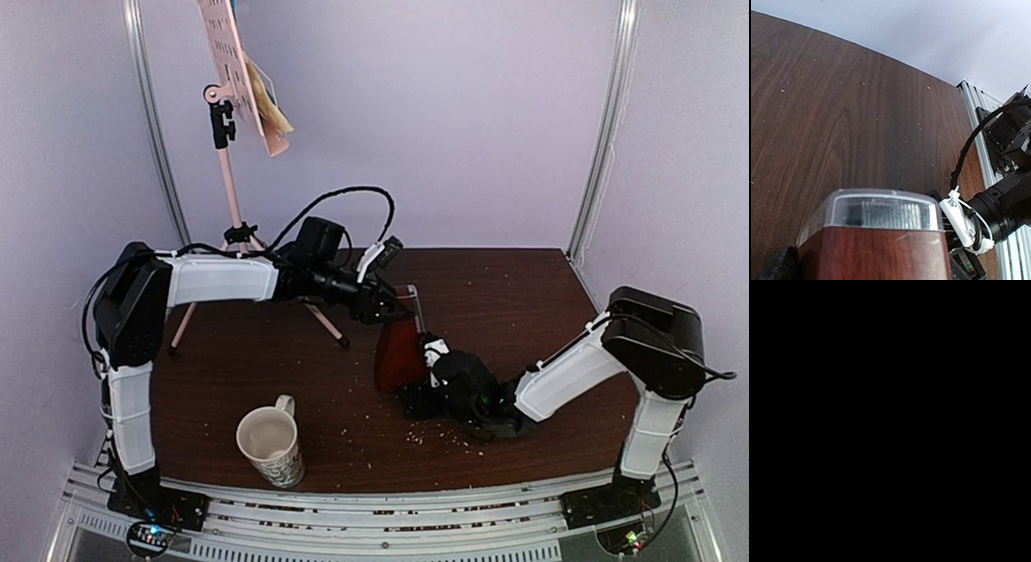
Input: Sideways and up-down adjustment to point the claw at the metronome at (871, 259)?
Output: 0.002 metres to the right; 0.035 metres up
